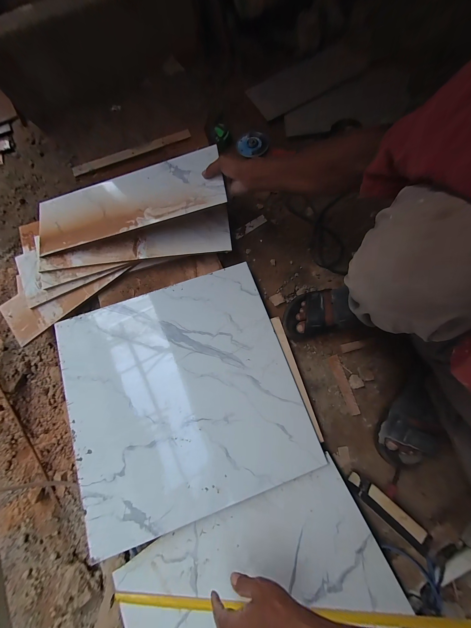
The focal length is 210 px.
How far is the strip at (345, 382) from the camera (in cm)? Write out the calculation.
Opposite edges: (332, 356), (356, 415)
Actual size ≈ 15.8 cm
Apparent size = √((356 − 332)² + (415 − 356)²) = 64 px
Distance from the camera = focal length × actual size ÷ apparent size = 210 × 15.8 ÷ 64 = 51.8 cm
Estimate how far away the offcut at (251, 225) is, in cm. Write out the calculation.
Opposite edges: (235, 236), (265, 217)
Actual size ≈ 10.5 cm
Apparent size = √((265 − 235)² + (236 − 217)²) = 36 px
Distance from the camera = focal length × actual size ÷ apparent size = 210 × 10.5 ÷ 36 = 61.2 cm
